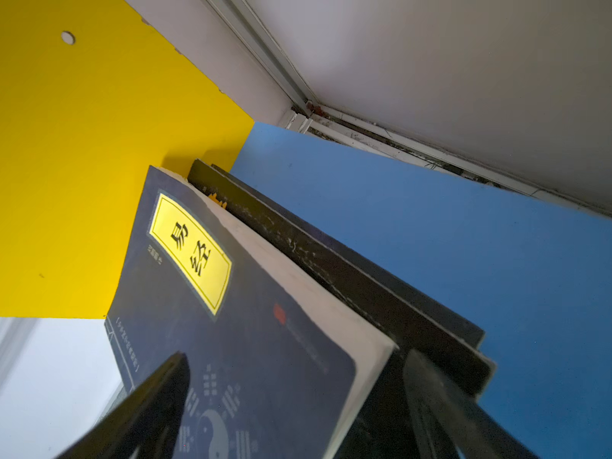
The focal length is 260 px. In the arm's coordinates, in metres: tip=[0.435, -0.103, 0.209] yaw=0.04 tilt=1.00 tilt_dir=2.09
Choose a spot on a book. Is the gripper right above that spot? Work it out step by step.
Book: pixel (288, 357)
Spot straight below the gripper: (293, 368)
Offset right in the image ≈ -0.001 m
Offset up in the image ≈ 0.004 m
Image right, in the arm's axes = (cos(yaw), sin(yaw)) = (cos(0.04), sin(0.04)) = (0.999, 0.040)
Image up, in the arm's axes = (-sin(yaw), cos(yaw)) = (-0.040, 0.999)
Move = offset right · image right + offset up · image up = -0.001 · (0.999, 0.040) + 0.004 · (-0.040, 0.999) = (-0.001, 0.004) m
Goal = tip + move = (0.435, -0.103) + (-0.001, 0.004) = (0.434, -0.099) m
Distance to move = √((-0.001)² + 0.004²) = 0.004 m
Lined up (within 0.02 m)? 0.004 < 0.02, so yes
